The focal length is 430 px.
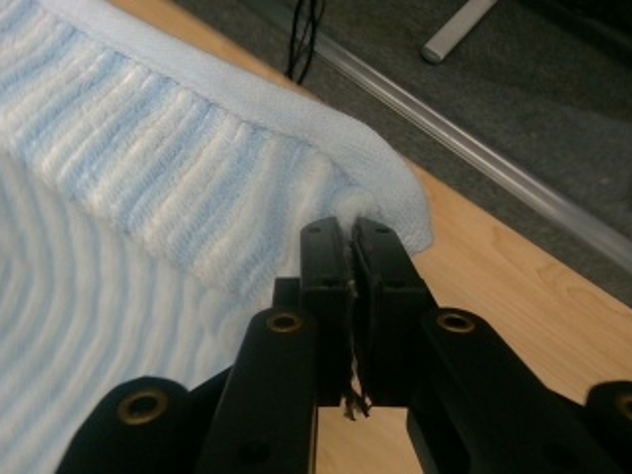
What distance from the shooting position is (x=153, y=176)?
0.151 metres

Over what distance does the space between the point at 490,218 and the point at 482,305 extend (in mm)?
85

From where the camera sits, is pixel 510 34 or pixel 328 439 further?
pixel 510 34

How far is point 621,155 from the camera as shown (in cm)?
134.3

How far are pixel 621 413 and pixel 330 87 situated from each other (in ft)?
4.265

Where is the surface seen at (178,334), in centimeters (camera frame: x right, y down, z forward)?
(-9.0, 6.4, 27.7)

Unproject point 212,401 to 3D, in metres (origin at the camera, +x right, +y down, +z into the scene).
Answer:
(-0.016, 0.025, 0.065)

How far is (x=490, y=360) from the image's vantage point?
0.064 meters

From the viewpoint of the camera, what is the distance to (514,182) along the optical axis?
1240mm

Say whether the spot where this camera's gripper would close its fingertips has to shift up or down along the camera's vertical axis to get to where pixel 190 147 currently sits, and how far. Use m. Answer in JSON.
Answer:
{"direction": "up", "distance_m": 0.041}

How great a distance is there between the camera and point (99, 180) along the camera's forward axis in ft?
0.490

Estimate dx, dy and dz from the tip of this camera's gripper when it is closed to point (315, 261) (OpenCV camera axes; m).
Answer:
(-0.005, -0.004, -0.026)

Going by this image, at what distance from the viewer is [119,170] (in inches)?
5.95

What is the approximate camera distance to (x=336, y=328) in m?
0.079

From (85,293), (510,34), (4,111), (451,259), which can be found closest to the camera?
(4,111)

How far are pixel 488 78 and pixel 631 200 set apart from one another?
556 millimetres

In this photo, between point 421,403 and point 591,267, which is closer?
point 421,403

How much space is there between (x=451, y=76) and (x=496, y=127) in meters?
0.220

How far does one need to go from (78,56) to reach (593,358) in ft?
1.386

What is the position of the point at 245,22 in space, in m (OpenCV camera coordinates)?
(-0.219, -0.666, 1.321)

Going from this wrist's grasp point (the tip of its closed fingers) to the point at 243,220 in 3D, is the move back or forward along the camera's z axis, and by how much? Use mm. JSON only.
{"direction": "forward", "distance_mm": 29}

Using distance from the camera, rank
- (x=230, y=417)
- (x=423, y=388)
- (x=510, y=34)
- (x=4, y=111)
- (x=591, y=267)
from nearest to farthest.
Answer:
1. (x=230, y=417)
2. (x=423, y=388)
3. (x=4, y=111)
4. (x=591, y=267)
5. (x=510, y=34)

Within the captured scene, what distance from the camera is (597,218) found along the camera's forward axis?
4.062 ft

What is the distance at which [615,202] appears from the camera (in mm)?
1268

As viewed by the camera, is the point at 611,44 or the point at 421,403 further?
the point at 611,44

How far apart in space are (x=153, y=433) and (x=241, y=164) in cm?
10.7

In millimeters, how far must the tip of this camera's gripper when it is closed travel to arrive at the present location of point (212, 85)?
89
